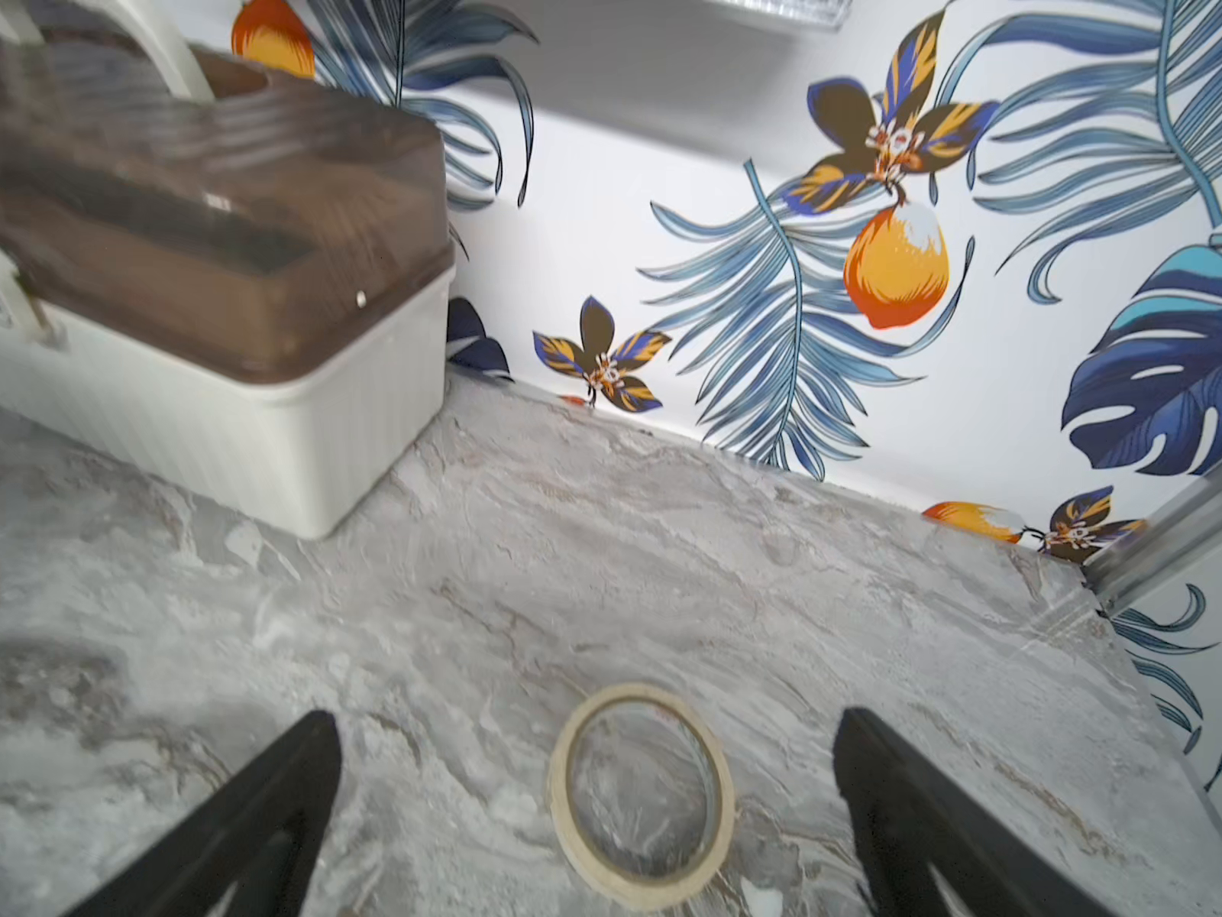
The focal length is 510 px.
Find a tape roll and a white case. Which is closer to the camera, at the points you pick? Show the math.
Tape roll: at (680, 886), depth ≈ 24.7 cm
White case: at (283, 450), depth ≈ 29.0 cm
Compare the depths: 24.7 < 29.0
Closer to the camera: tape roll
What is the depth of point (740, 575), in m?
0.396
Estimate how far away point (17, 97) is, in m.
0.234
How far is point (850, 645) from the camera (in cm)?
37.2
